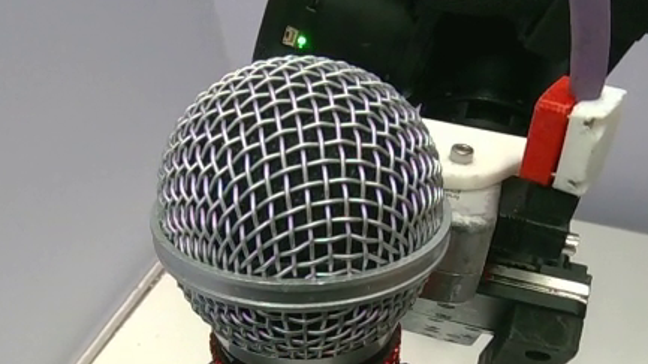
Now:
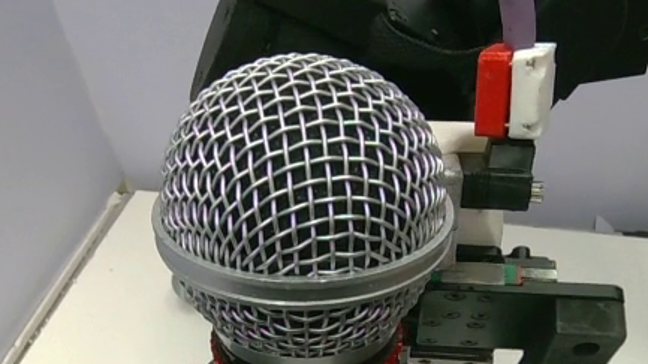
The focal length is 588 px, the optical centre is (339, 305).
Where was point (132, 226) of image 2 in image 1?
hidden
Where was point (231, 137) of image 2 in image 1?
moved
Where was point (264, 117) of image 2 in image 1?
moved
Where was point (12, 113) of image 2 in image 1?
[160, 77]
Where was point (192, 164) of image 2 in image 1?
moved
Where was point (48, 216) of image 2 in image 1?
hidden
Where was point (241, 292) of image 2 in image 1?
moved
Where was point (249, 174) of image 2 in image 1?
moved
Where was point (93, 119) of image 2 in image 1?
hidden
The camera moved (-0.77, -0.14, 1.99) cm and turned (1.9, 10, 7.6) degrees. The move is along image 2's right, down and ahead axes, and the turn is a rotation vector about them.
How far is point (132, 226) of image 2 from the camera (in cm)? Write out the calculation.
Match in image 1: hidden, so can't triangulate
Estimated depth ≈ 78.1 cm
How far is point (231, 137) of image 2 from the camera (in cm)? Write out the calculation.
Match in image 1: it moved, so can't triangulate
Estimated depth ≈ 8.7 cm
